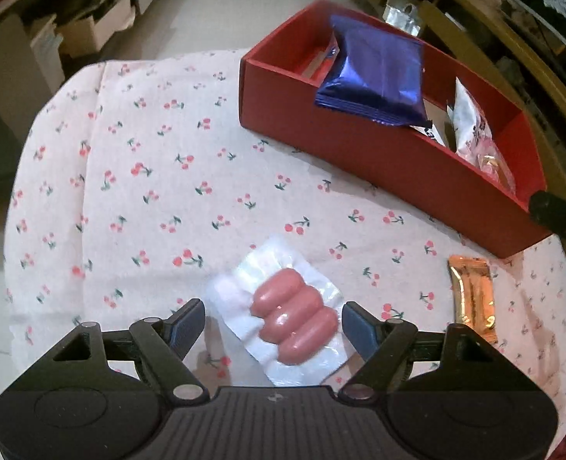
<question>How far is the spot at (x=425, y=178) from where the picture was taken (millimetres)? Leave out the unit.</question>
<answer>197</answer>
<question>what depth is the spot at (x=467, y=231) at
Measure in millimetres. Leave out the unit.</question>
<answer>222</answer>
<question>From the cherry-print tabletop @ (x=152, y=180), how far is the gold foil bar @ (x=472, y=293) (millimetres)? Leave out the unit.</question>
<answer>267</answer>
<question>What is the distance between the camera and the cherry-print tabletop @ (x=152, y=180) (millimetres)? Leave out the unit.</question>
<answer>201</answer>
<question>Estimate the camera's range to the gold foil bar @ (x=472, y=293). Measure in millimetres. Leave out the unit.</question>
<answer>196</answer>
